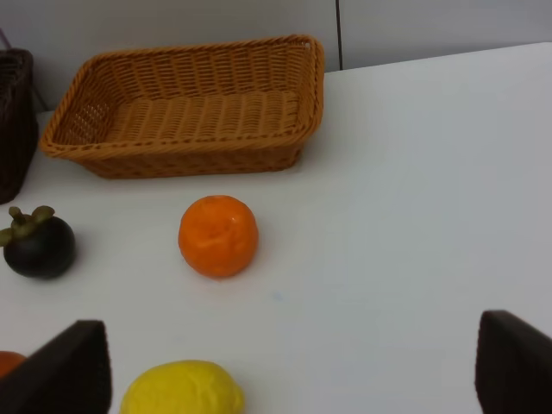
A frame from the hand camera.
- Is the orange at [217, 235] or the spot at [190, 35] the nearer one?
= orange at [217, 235]
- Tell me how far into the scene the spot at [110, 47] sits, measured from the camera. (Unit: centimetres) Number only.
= 67.7
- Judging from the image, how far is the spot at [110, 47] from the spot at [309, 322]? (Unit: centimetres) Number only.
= 45.5
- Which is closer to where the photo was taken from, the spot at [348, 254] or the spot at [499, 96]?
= spot at [348, 254]
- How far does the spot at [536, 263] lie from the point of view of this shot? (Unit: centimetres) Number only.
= 44.5
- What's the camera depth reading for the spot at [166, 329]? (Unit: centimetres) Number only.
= 44.3
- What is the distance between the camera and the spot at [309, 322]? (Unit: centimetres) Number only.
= 43.2
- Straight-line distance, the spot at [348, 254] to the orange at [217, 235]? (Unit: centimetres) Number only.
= 12.0
